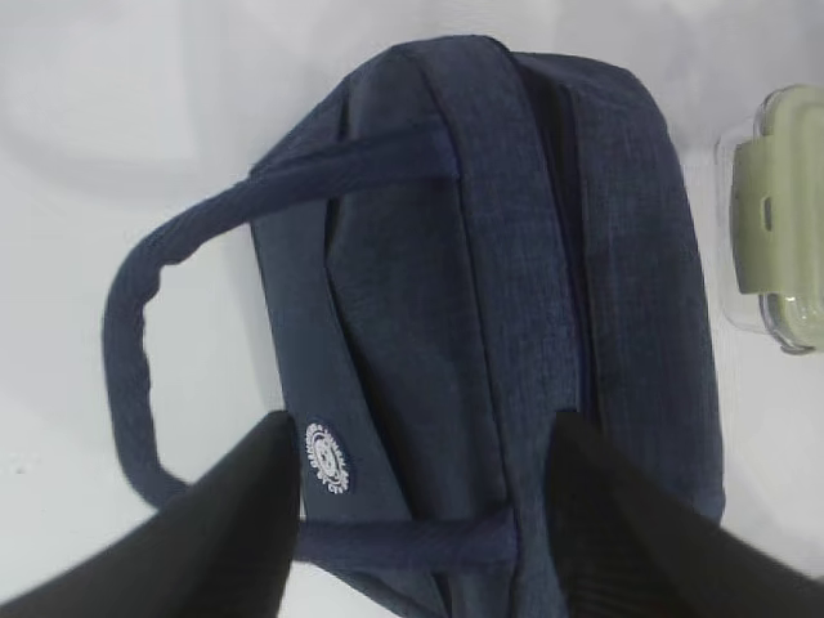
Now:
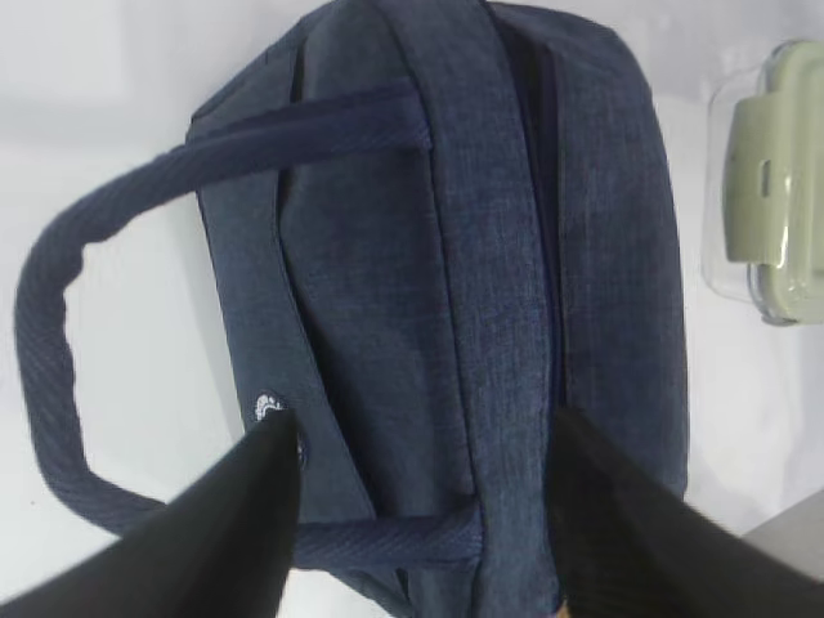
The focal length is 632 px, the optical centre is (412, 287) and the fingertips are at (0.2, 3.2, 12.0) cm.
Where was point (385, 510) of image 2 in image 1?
[422, 515]
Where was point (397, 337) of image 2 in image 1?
[432, 351]
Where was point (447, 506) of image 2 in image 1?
[481, 509]
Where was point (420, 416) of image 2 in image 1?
[454, 424]
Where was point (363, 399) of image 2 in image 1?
[403, 416]
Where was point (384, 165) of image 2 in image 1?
[418, 196]
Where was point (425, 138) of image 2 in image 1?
[454, 168]
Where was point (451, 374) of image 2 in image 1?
[482, 382]
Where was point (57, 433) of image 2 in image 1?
[134, 430]
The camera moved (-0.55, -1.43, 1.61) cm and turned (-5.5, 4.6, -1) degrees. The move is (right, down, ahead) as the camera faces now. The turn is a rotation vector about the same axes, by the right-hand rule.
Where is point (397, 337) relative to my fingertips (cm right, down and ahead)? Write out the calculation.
In image 1: (432, 351)
Lens distortion: small
Without the rotation = (432, 351) rotated by (5.5, -4.6, 1) degrees = (381, 290)
Parallax in y = 290 - 337 = -47 px
Pixels from centre = 290 - 287 = 3 px
Depth = (focal length * move down - pixels from centre * move ahead) / parallax = (632 * (-1.43) - 3 * 1.61) / (-47) = (-903.76 - 4.83) / (-47) = -908.59 / (-47) = 19.3 cm
Right of the camera = (x - centre x) * depth / focal length = (397 - 412) * 19.3 / 632 = -0.5 cm
Down from the camera = (y - centre y) * depth / focal length = (337 - 287) * 19.3 / 632 = 1.5 cm
Offset = (right, down, depth) - fingertips = (-0.5, 1.5, 19.3) - (0.2, 3.2, 12.0) = (-0.7, -1.7, 7.3) cm
Would closing now pinch that exact spot? no
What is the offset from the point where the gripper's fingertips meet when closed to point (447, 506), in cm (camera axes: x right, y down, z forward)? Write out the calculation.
In image 1: (481, 509)
Lens distortion: small
Without the rotation = (481, 509) rotated by (5.5, -4.6, 1) degrees = (426, 443)
Parallax in y = 443 - 506 = -63 px
Pixels from centre = 443 - 287 = 156 px
Depth = (focal length * move down - pixels from centre * move ahead) / parallax = (632 * (-1.43) - 156 * 1.61) / (-63) = (-903.76 - 251.16) / (-63) = -1154.92 / (-63) = 18.3 cm
Right of the camera = (x - centre x) * depth / focal length = (447 - 412) * 18.3 / 632 = 1.0 cm
Down from the camera = (y - centre y) * depth / focal length = (506 - 287) * 18.3 / 632 = 6.3 cm
Offset = (right, down, depth) - fingertips = (1.0, 6.3, 18.3) - (0.2, 3.2, 12.0) = (0.8, 3.1, 6.3) cm
Would closing now pinch that exact spot? no
